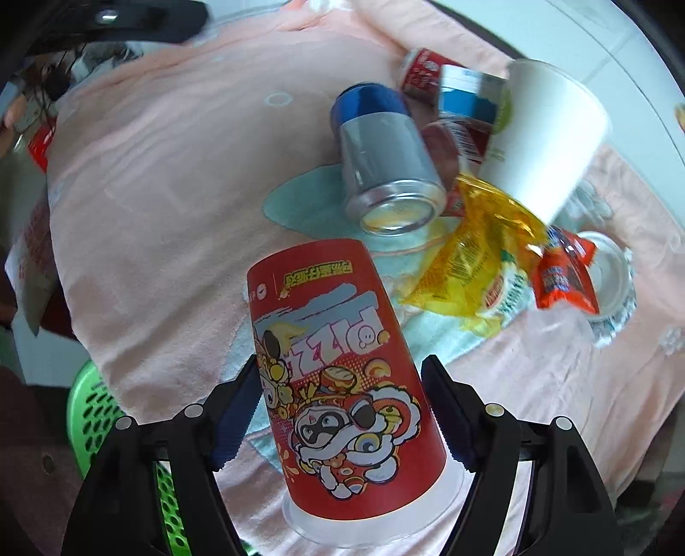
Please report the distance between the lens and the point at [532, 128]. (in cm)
8.9 cm
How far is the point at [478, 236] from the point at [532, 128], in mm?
73 mm
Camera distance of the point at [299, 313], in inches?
3.4 in
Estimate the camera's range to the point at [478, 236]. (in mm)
136 mm
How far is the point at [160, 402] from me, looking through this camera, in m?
0.125 m
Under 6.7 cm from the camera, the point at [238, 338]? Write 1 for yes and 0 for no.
0
